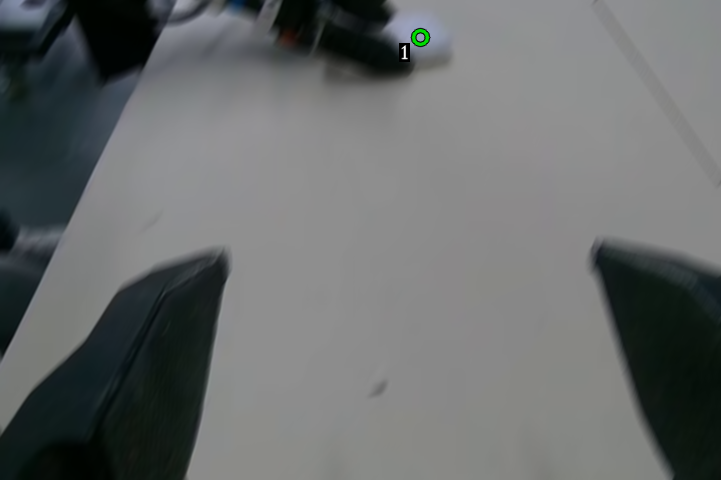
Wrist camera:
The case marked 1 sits 43.3 cm from the camera.
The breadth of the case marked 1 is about 5.1 cm.
